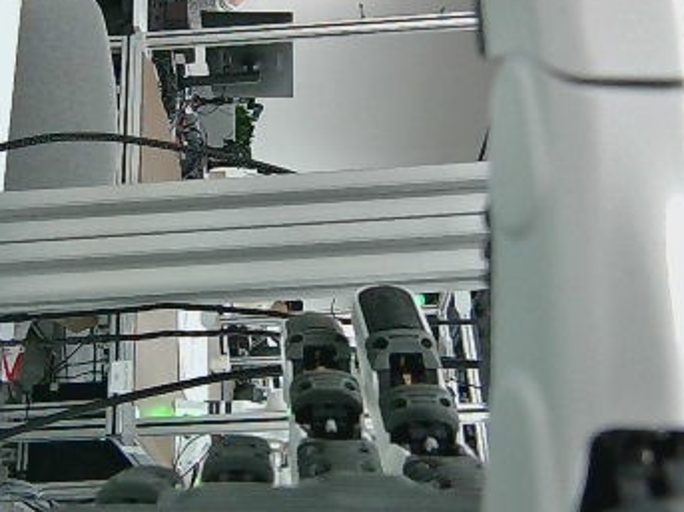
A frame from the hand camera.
Q1. Along the viewing direction, how far away is the surface at (607,142)?
[A] 8.1 inches
[B] 4.8 inches
[C] 2.9 inches
[D] 1.7 inches
A1. C

Q2. I'm trying to figure out if the surface at (58,230) or the surface at (553,192) is closer to the camera. Which?
[A] the surface at (553,192)
[B] the surface at (58,230)
A2. A

Q3. How far back from the lens is the surface at (96,198)?
[A] 79.5 inches
[B] 8.8 inches
[C] 18.3 inches
[D] 38.2 inches
A3. C

